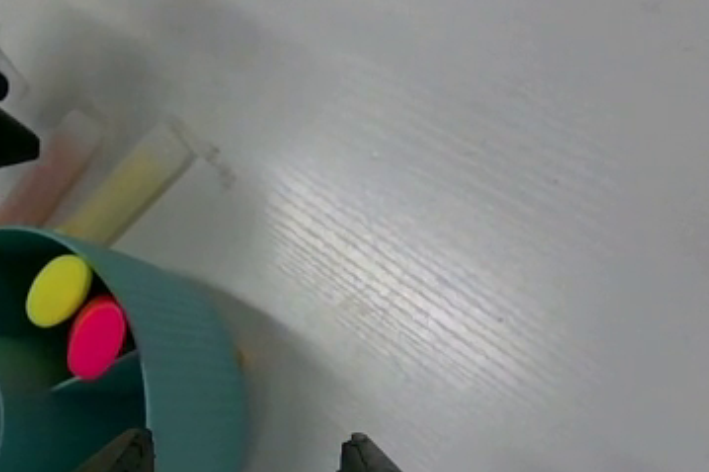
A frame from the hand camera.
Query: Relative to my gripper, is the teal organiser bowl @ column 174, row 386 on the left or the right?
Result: left
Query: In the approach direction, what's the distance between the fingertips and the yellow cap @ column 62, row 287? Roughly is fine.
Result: approximately 0.10 m
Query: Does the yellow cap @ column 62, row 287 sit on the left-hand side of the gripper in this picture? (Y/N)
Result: Y
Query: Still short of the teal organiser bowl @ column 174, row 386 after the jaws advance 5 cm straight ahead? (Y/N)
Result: Y
